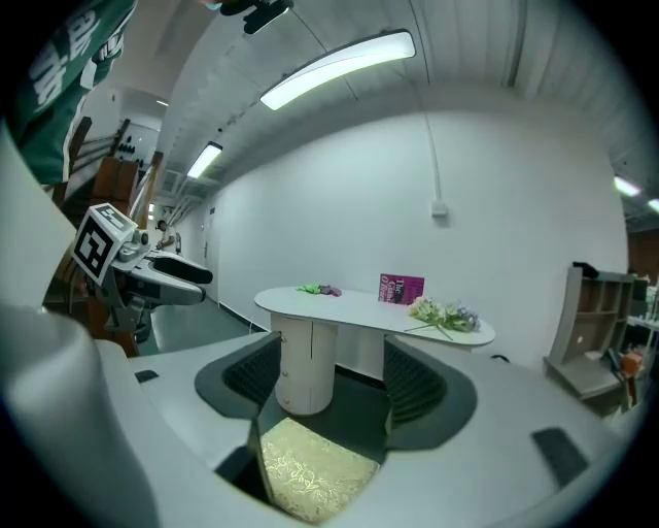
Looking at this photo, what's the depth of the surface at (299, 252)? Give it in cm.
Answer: About 136.9 cm.
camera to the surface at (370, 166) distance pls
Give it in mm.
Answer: Its depth is about 1030 mm.
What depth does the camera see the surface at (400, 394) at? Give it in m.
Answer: It's roughly 0.066 m from the lens.
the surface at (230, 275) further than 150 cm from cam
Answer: Yes.
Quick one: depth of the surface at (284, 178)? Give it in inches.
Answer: The surface at (284, 178) sits about 58.9 in away.
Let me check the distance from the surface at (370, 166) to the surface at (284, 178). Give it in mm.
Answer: It comes to 923 mm.
